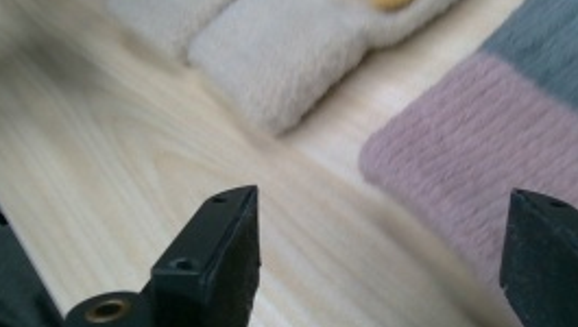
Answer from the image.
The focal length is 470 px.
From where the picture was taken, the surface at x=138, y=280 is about 18.1 centimeters away.
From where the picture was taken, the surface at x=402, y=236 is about 14.2 centimeters away.
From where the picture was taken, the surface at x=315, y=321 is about 14.2 centimeters away.
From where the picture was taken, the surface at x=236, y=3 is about 21.4 centimeters away.
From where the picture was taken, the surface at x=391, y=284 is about 13.7 centimeters away.
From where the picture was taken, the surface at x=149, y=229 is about 19.2 centimeters away.
